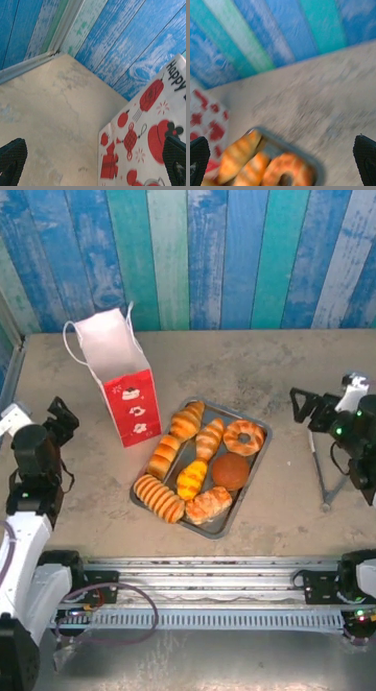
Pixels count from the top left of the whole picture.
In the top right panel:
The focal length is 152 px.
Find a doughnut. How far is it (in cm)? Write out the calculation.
Position in the image: (286, 170)
Edges: (266, 169), (313, 169)
Size in pixels = 313 - 266 = 47 px
Actual size: about 9.9 cm
Distance from the camera = focal length * actual size / size in pixels = 152 * 9.9 / 47 = 32.0 cm
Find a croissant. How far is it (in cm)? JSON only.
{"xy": [238, 155], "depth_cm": 37.1}
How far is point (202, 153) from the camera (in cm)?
8.8
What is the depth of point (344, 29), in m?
0.465
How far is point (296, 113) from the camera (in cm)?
42.1
